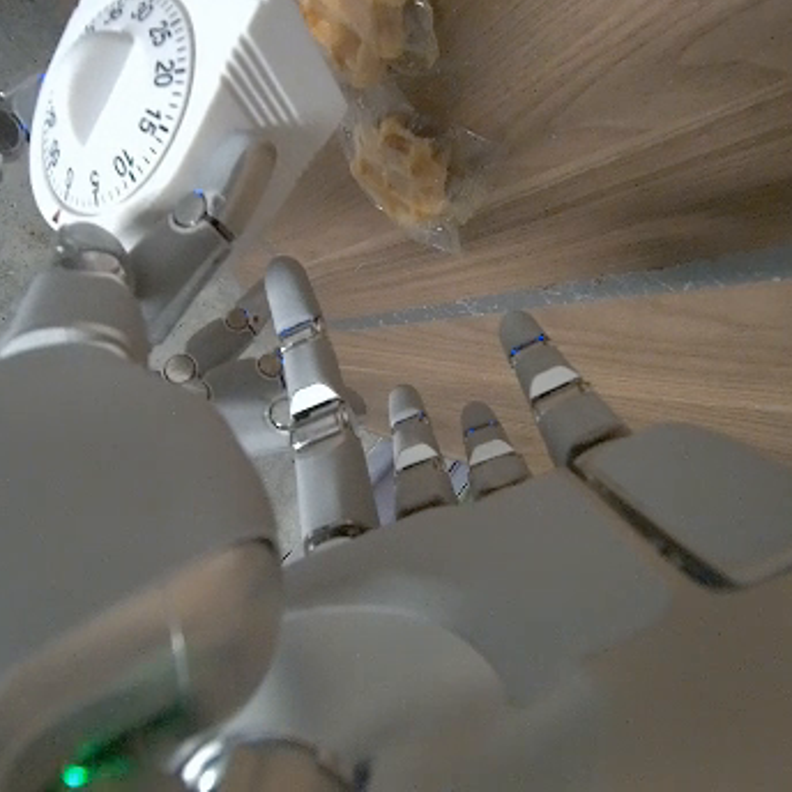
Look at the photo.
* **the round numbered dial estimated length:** 6 centimetres
